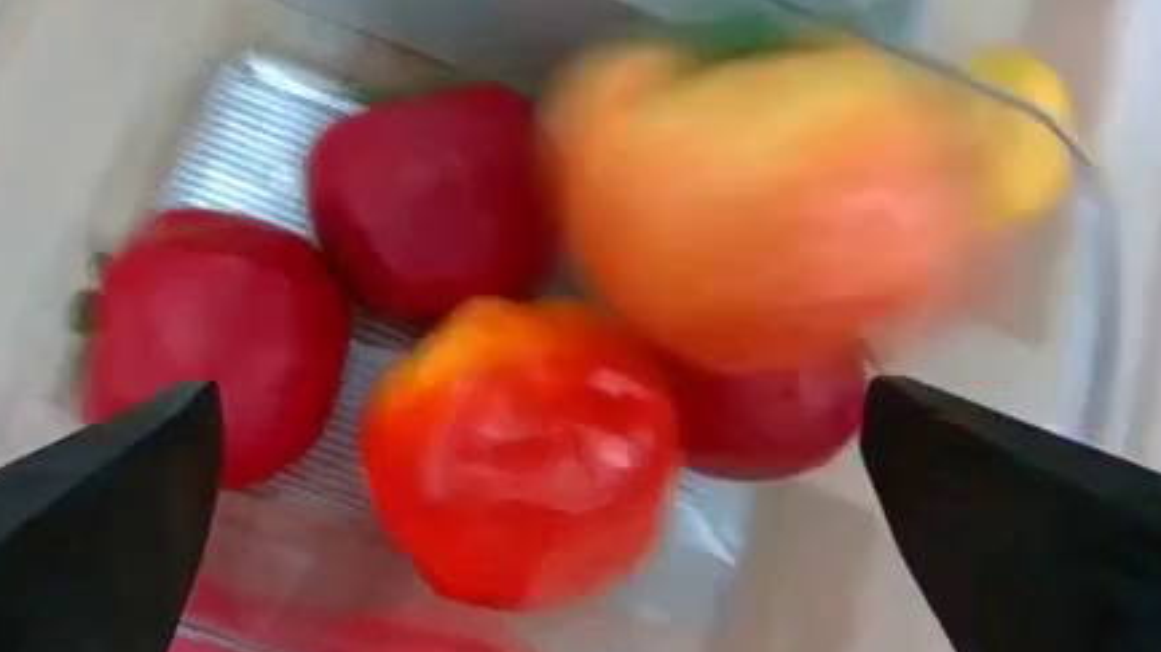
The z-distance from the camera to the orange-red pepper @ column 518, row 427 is 18.2 centimeters.
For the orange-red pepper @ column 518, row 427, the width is 7.0 centimeters.
